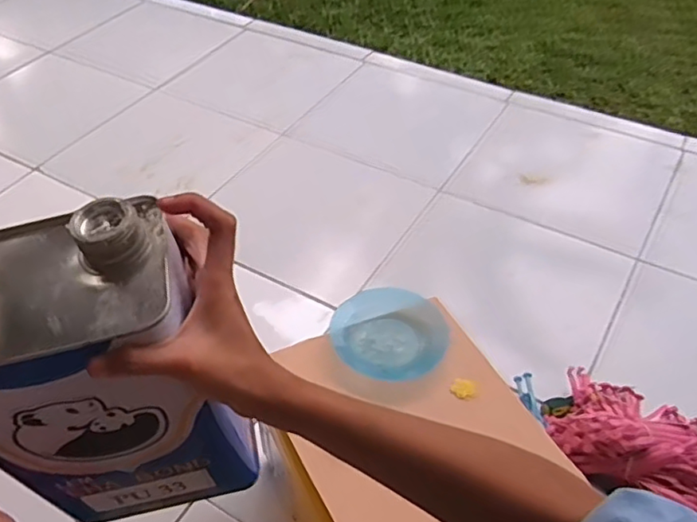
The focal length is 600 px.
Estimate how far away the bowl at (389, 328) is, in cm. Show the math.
Opposite edges: (327, 334), (449, 334)
True span ≈ 13.8 cm
Span in the image = 449 - 327 = 122 px
Depth = focal length * true span / span in the image = 600 * 13.8 / 122 = 67.9 cm
